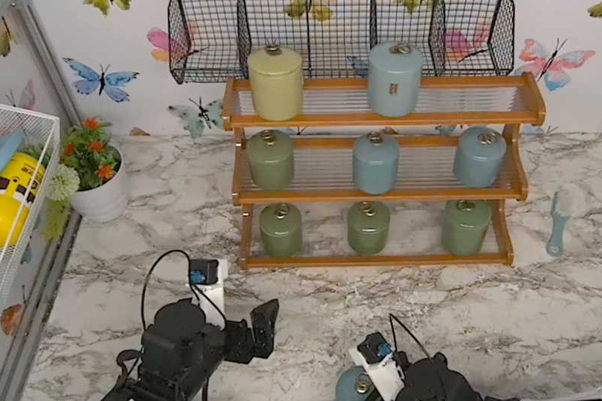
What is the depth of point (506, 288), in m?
1.02
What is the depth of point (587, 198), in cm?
114.3
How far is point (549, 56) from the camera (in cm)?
111.3
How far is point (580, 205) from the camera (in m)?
1.14
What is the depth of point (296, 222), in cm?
100.7
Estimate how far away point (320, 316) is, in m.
0.98
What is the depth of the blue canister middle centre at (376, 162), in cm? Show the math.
Endpoints: (376, 131), (376, 194)
True size ≈ 10.5 cm
Size in pixels = 194 - 131 = 63 px
Focal length ≈ 570 px
Depth = focal length × true size / size in pixels = 570 × 10.5 / 63 = 95.0 cm
